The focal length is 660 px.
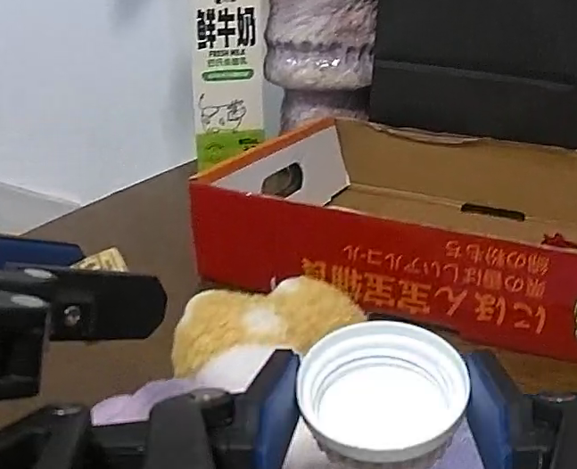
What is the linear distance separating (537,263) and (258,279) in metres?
0.183

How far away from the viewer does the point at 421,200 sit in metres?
0.597

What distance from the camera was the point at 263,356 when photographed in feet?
0.931

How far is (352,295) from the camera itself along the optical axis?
0.403m

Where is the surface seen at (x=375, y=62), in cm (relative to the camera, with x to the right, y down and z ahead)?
(7.9, -16.0, 60.0)

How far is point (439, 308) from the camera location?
37.6 cm

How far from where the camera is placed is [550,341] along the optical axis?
0.349 meters

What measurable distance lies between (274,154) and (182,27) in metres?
0.402

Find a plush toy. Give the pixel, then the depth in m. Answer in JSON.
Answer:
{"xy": [249, 334], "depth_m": 0.296}

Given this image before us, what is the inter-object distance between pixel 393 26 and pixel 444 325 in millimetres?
316

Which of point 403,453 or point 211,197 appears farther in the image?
point 211,197

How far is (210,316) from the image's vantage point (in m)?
0.307

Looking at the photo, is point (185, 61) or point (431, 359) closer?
point (431, 359)

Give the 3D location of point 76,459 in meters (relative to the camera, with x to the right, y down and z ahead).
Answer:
(-0.028, 0.029, 0.080)

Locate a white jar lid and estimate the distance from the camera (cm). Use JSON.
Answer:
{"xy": [383, 392], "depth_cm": 13.0}

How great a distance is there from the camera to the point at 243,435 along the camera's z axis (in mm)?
97

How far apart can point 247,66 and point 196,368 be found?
41.1cm

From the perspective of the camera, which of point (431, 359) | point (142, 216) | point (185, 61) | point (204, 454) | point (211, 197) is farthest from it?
point (185, 61)

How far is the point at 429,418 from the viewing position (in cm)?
12.5
